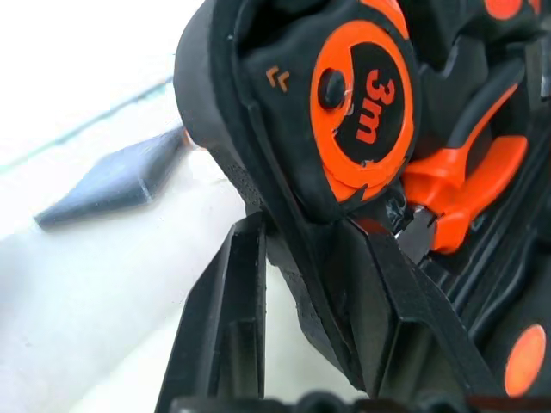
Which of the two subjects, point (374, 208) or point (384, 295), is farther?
point (374, 208)

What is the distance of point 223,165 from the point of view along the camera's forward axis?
8.3 centimetres

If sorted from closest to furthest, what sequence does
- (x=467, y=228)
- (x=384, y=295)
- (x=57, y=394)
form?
1. (x=384, y=295)
2. (x=467, y=228)
3. (x=57, y=394)

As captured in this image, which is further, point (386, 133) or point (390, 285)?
point (386, 133)

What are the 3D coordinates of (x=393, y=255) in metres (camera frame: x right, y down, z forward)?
(0.025, 0.010, 0.072)

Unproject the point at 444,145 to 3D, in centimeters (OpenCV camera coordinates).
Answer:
(5.7, -2.1, 11.3)

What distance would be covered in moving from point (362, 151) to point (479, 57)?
71 millimetres

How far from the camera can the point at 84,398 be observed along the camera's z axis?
0.585 ft

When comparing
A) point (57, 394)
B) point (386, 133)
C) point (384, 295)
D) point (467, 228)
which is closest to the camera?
point (384, 295)

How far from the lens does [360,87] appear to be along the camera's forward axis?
87 millimetres

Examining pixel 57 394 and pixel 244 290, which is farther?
pixel 57 394

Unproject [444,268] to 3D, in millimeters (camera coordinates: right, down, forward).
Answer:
(61, 22, 122)

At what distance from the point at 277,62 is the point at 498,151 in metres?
0.111

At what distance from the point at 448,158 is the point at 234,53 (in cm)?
8.2

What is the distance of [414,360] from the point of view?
6.1cm

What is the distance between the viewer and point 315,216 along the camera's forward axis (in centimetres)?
8.2

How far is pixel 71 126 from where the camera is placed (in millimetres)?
548

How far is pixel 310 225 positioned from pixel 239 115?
31mm

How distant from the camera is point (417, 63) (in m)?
0.099

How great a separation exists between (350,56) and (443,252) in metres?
0.079

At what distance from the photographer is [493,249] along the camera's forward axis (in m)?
0.125

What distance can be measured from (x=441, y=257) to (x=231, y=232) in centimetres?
8.5

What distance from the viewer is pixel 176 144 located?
37.7 centimetres
